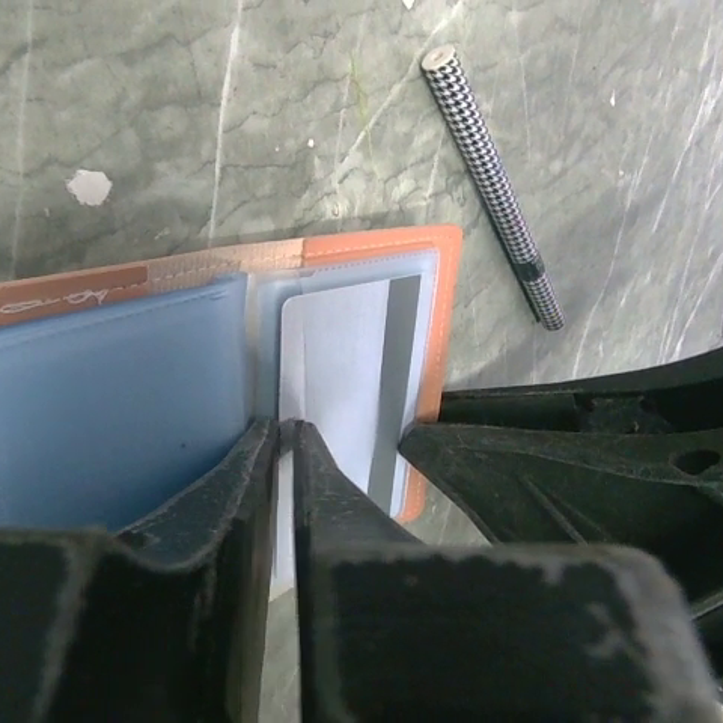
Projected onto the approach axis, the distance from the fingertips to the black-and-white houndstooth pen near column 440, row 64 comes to 3 inches.
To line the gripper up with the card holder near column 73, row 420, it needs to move 2 inches to the left.
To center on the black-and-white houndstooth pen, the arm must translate right.
